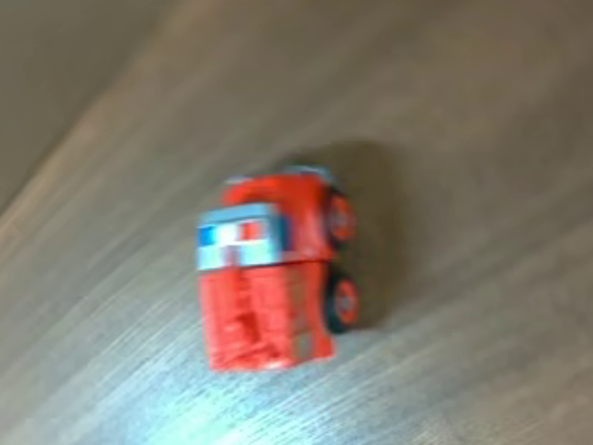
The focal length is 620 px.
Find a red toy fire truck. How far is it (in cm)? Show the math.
Location: (280, 299)
Opposite edges: (273, 176), (282, 366)
Size in pixels = sqrt((282 - 273)**2 + (366 - 176)**2) = 190 px
Actual size ~ 9.0 cm
Distance = focal length * actual size / size in pixels = 620 * 9.0 / 190 = 29.4 cm
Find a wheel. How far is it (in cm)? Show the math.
Location: (339, 286)
Opposite edges: (341, 272), (341, 331)
Size in pixels = 331 - 272 = 59 px
Actual size ~ 3.0 cm
Distance = focal length * actual size / size in pixels = 620 * 3.0 / 59 = 31.5 cm
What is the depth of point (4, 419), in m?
0.49
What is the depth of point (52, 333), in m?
0.45
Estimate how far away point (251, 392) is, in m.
0.36
